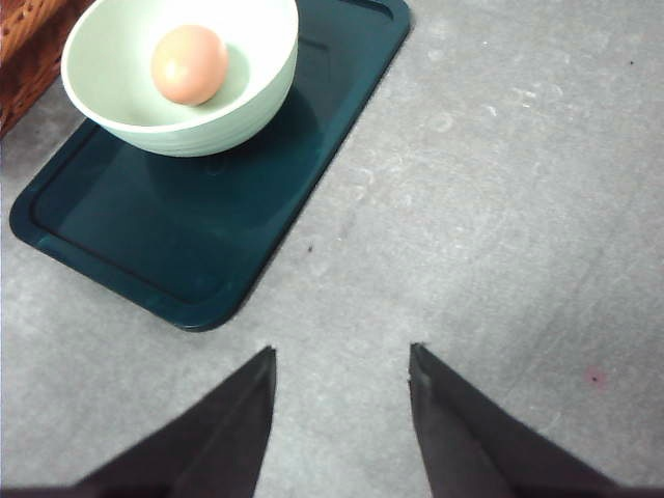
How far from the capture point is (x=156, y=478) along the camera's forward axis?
69 millimetres

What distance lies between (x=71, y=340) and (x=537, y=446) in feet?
0.840

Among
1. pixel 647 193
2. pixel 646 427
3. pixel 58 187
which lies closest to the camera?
pixel 646 427

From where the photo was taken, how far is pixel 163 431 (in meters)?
0.082

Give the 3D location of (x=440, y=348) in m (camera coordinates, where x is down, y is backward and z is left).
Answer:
(0.051, -0.240, -0.051)

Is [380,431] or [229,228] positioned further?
[229,228]

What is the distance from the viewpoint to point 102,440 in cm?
23.5

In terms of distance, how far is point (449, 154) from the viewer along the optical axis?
0.287 metres

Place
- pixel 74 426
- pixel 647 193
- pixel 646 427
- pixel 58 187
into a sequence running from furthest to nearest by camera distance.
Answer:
pixel 58 187, pixel 647 193, pixel 74 426, pixel 646 427

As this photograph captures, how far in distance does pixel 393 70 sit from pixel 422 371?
25.9 centimetres

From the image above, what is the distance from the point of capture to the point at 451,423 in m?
0.088

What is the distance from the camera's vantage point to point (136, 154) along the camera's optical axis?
0.997 ft

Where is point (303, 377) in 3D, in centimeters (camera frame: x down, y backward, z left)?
(6.6, -24.0, 1.9)

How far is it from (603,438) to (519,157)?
157mm

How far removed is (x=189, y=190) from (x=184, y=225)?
0.080ft

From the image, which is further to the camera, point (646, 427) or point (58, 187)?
point (58, 187)

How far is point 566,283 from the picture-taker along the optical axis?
0.812 feet

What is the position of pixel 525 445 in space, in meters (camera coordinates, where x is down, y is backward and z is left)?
(0.032, -0.077, -0.030)

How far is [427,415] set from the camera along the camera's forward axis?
103mm

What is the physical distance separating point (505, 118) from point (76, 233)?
27.1 centimetres

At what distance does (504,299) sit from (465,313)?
2.2 cm

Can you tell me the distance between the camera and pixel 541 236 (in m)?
0.260

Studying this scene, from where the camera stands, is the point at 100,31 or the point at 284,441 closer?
the point at 284,441
